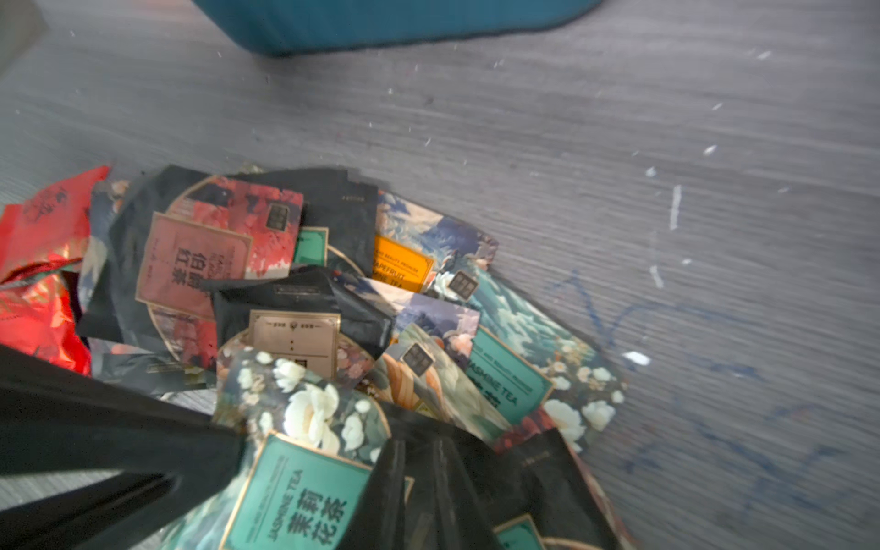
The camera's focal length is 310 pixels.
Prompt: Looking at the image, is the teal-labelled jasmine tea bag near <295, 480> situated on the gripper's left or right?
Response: I'd say left.

